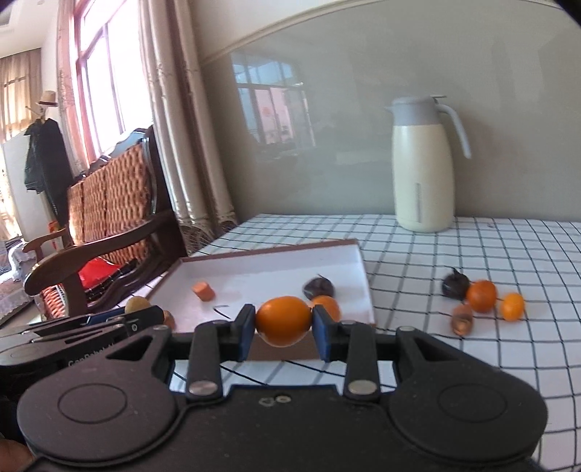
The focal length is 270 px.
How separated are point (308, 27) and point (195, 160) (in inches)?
20.19

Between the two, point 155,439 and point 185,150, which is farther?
point 185,150

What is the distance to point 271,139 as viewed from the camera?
730mm

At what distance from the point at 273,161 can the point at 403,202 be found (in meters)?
0.398

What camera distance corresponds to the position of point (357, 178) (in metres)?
0.651

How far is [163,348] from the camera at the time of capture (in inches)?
2.97

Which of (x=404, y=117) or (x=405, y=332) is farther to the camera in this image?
(x=404, y=117)

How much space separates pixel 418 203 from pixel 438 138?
134mm

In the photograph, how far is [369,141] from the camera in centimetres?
59.4

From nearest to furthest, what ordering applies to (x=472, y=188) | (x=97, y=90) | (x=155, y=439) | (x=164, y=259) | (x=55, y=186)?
(x=155, y=439)
(x=472, y=188)
(x=164, y=259)
(x=97, y=90)
(x=55, y=186)

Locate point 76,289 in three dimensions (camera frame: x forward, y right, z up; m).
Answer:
(0.616, -0.614, -0.127)

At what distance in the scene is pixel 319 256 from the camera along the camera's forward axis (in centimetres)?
45.4

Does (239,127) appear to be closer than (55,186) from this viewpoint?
Yes

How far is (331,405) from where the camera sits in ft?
0.169

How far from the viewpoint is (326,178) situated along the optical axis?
69.6 centimetres

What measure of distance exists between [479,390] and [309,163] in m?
0.703

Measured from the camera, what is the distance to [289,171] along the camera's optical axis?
744mm

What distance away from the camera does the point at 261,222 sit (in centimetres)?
76.0

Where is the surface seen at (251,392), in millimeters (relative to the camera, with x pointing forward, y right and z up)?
(56, -8, -34)

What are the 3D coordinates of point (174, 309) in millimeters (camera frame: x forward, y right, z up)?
(415, -183, -104)

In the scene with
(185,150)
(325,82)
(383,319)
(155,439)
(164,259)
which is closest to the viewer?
(155,439)

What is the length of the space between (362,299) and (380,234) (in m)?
0.227
